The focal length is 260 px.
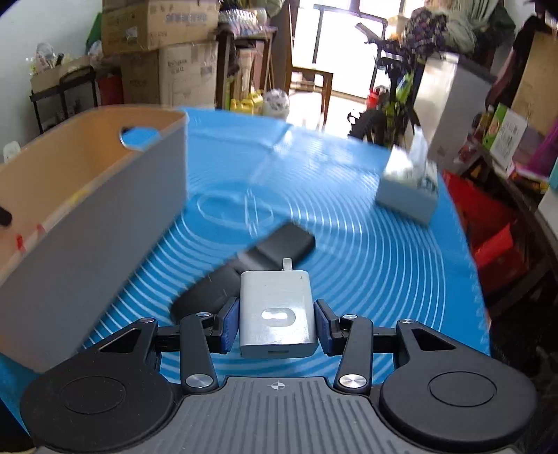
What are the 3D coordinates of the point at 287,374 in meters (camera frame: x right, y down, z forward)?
(0.007, 0.101, 0.187)

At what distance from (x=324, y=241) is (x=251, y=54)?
163.1 cm

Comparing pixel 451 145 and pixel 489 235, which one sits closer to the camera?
pixel 489 235

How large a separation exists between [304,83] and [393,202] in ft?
7.278

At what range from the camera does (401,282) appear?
0.871 ft

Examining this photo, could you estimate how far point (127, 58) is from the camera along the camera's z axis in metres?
0.717

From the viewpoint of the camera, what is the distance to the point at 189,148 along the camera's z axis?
0.426m

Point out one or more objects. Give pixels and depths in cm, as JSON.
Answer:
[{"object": "bin", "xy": [105, 210], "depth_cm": 15.7}, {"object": "white charger", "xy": [277, 311], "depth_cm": 12.0}]

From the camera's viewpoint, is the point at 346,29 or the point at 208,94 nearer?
the point at 208,94

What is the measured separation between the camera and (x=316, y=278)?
25.9 centimetres

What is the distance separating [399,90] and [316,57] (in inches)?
88.15

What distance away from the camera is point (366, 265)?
27.8 cm

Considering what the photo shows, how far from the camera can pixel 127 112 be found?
0.866 feet

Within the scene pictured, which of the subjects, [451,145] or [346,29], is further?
[346,29]

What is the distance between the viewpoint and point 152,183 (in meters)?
0.209

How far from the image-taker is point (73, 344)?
15.4 cm

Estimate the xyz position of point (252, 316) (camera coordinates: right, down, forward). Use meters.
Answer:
(-0.012, 0.033, 0.118)

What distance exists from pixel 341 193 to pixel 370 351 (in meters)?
0.327
